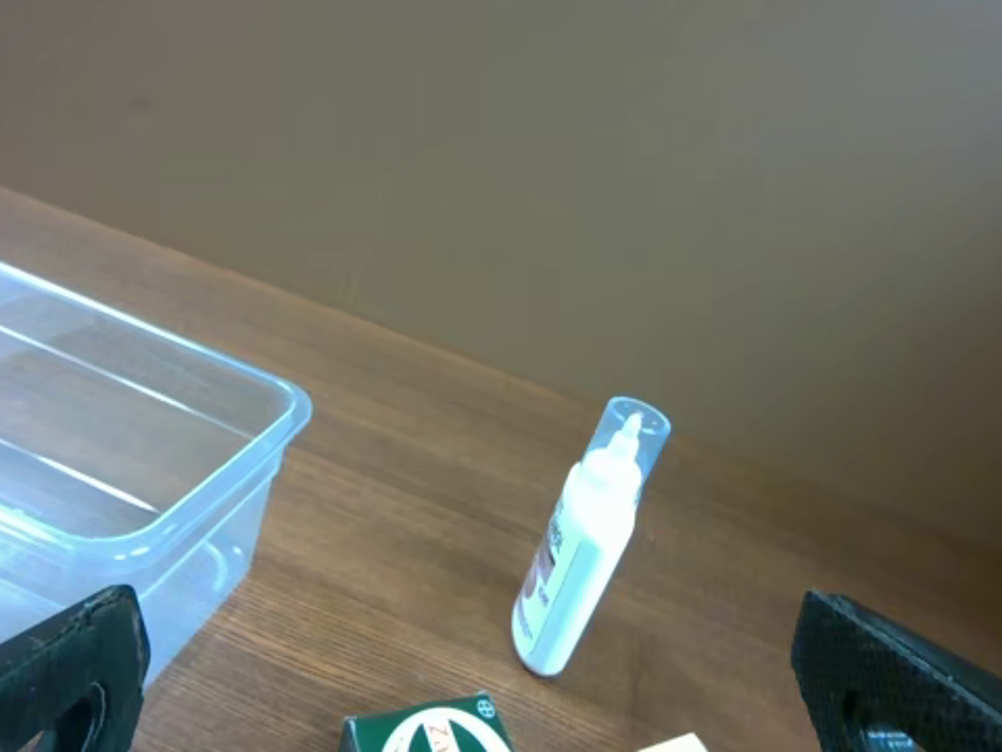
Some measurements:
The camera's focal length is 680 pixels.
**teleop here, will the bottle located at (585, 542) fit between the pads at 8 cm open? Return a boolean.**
True

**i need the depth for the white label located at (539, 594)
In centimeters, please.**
32.4 cm

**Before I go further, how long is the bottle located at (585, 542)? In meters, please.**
0.141 m

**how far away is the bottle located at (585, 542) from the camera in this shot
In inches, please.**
11.7 in

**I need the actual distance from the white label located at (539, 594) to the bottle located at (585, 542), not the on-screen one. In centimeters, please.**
4.5 cm

